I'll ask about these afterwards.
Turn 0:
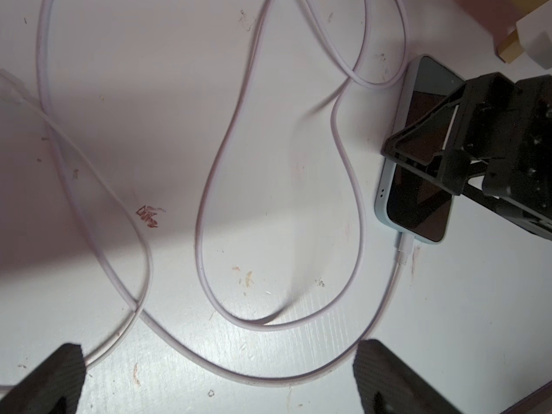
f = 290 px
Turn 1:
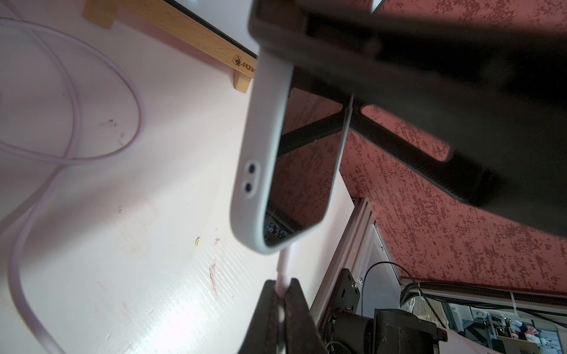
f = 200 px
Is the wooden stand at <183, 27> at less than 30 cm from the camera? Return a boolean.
true
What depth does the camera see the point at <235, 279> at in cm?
23.2
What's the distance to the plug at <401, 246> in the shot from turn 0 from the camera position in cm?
28.4
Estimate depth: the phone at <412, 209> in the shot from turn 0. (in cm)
27.7
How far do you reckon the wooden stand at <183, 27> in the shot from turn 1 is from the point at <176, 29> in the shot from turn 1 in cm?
0.7
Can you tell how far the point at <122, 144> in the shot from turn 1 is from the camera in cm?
18.1
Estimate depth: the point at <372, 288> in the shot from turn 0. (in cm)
26.7
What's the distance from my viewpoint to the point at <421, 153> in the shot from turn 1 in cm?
9.5
